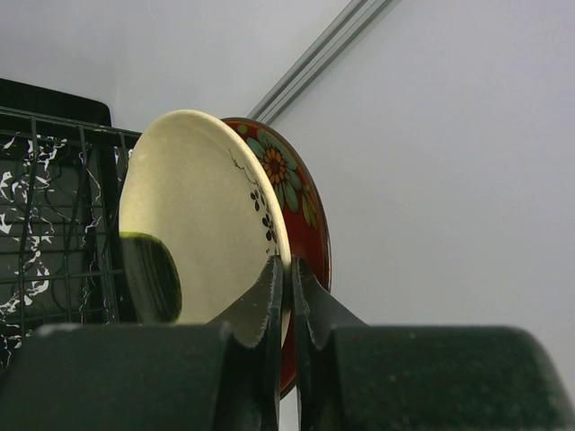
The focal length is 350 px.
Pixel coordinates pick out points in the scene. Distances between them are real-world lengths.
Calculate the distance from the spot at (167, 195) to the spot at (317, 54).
I get 0.336 meters.

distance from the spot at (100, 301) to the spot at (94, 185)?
~0.153 meters

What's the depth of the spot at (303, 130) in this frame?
0.494 meters from the camera.

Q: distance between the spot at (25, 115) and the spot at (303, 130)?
They're about 0.353 meters apart.

